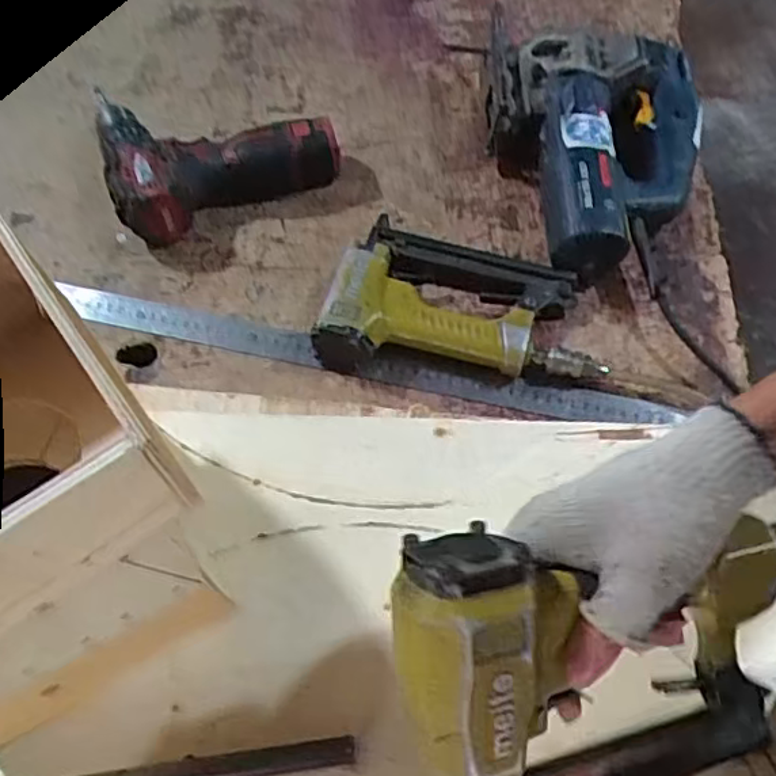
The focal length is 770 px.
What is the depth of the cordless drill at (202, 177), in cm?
73.1
